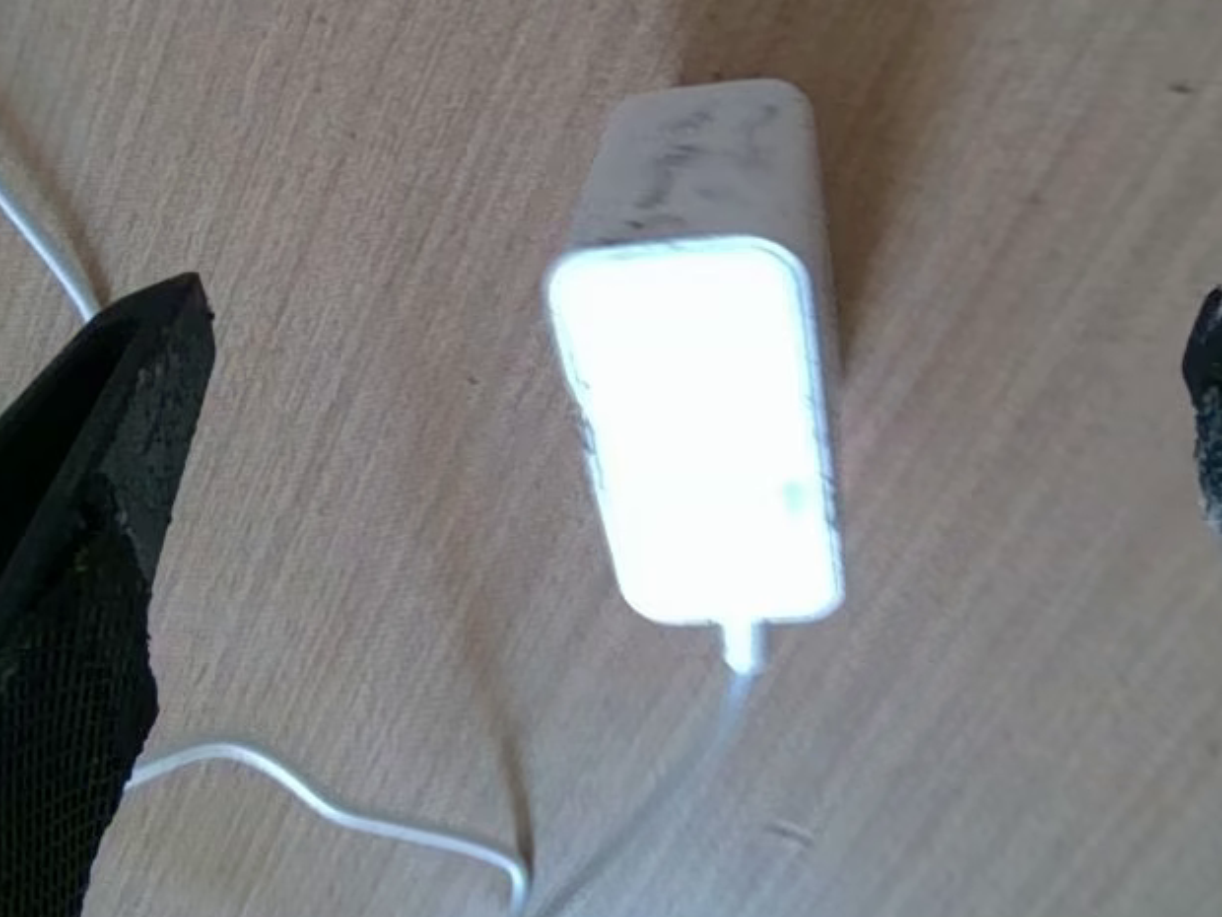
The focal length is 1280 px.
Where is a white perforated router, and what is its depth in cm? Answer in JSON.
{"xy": [694, 267], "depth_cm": 13.7}
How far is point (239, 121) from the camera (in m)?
0.212
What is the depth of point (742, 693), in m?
0.223
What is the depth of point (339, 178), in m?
0.211
